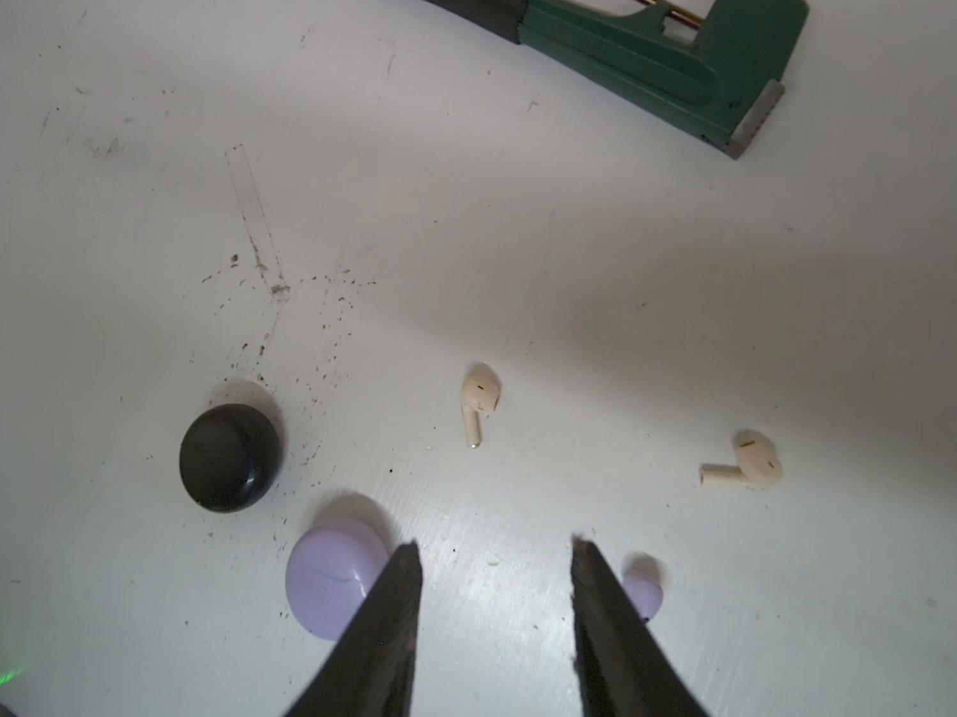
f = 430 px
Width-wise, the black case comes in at five centimetres.
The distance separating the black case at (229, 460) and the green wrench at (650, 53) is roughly twenty-six centimetres.
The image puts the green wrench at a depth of eighteen centimetres.
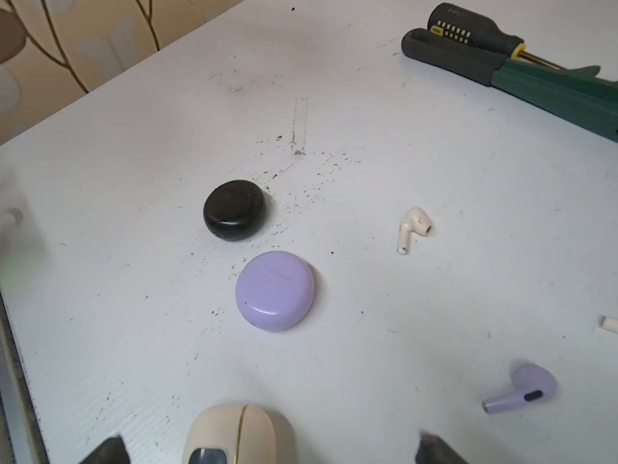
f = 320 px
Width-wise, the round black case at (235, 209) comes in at five centimetres.
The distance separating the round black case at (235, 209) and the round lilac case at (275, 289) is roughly eight centimetres.
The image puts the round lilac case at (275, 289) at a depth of nineteen centimetres.
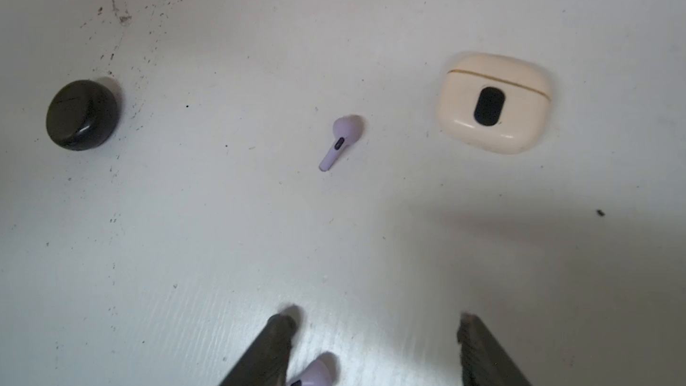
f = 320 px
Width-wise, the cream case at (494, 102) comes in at five centimetres.
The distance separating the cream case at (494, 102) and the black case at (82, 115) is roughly twenty-seven centimetres.
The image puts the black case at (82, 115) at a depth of twenty-two centimetres.
